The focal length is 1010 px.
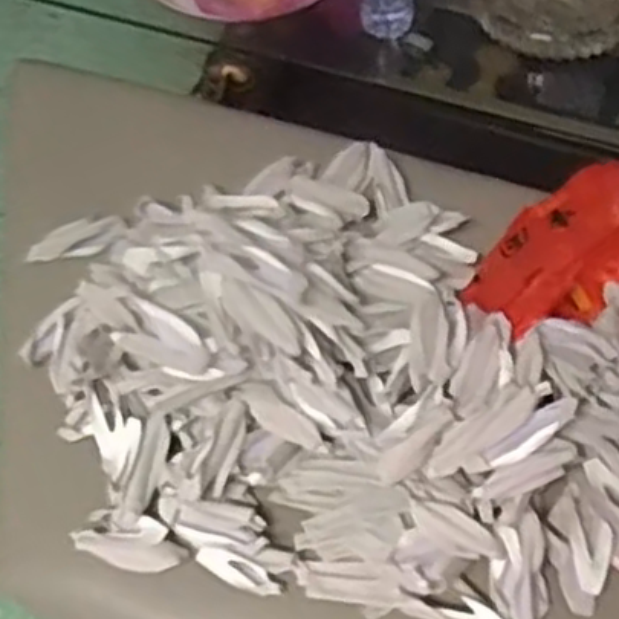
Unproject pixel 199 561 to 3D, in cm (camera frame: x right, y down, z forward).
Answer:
(-10.7, 24.5, 99.9)

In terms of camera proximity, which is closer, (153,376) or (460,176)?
(153,376)

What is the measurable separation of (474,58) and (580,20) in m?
0.485

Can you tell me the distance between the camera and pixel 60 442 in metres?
1.141

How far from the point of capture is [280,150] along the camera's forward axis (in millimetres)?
1404

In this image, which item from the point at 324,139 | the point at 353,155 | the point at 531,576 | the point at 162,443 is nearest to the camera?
the point at 531,576

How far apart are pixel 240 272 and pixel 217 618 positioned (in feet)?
1.143

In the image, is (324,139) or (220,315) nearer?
(220,315)

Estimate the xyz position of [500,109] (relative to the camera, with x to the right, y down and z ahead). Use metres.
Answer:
(0.357, -0.374, 1.864)

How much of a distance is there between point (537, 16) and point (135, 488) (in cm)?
80.2

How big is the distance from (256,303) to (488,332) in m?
0.244

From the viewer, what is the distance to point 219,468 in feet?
3.296

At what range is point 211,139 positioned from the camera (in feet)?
4.686

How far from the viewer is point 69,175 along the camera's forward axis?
142.3cm

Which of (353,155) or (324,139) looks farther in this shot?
(324,139)

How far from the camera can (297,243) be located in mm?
1002

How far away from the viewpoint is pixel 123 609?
1094 millimetres

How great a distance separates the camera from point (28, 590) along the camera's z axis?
44.68 inches

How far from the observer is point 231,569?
99.9 centimetres

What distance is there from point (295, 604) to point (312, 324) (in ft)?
0.893

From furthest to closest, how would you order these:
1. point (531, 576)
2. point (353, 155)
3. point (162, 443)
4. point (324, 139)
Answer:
1. point (324, 139)
2. point (353, 155)
3. point (162, 443)
4. point (531, 576)

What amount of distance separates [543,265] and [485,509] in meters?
0.245

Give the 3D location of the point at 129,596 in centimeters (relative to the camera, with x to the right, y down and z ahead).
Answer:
(-18.8, 29.9, 107.4)
